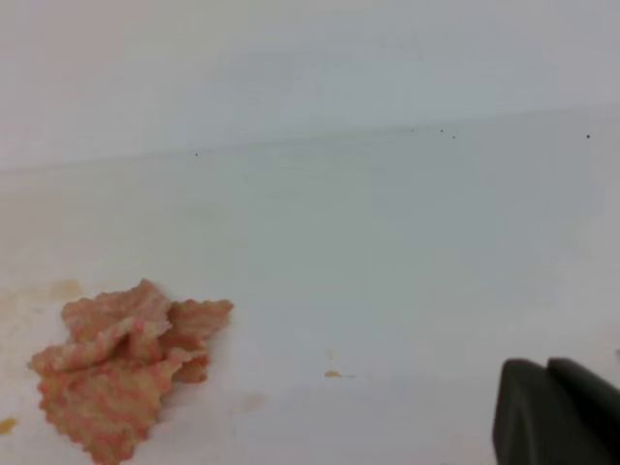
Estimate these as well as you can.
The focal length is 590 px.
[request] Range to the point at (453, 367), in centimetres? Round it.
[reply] about 34 centimeters
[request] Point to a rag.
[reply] (121, 384)
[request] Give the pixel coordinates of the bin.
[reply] no bin in this image
